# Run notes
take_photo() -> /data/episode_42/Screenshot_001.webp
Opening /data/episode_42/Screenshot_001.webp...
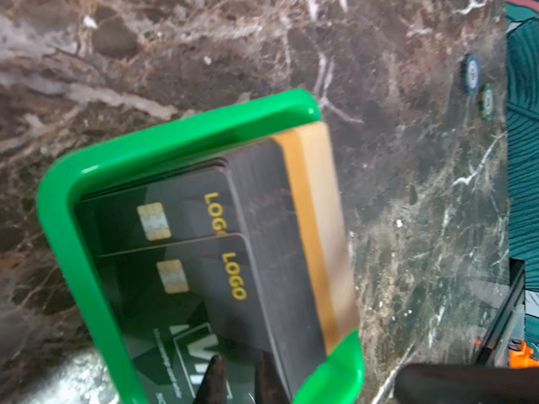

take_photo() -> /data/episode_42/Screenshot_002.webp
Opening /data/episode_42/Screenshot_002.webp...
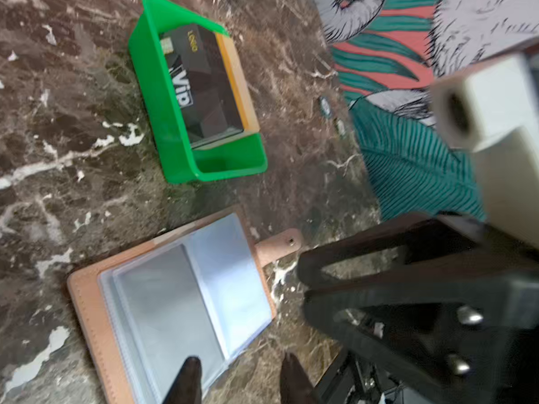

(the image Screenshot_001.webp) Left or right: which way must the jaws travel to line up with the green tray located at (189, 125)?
Left.
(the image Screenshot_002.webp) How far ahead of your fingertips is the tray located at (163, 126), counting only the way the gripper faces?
158 mm.
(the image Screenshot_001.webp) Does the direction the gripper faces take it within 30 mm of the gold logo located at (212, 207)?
Nope.
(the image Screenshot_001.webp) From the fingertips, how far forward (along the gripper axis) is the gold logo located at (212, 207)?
16 mm.
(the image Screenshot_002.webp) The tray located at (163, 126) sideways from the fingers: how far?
52 mm to the left.
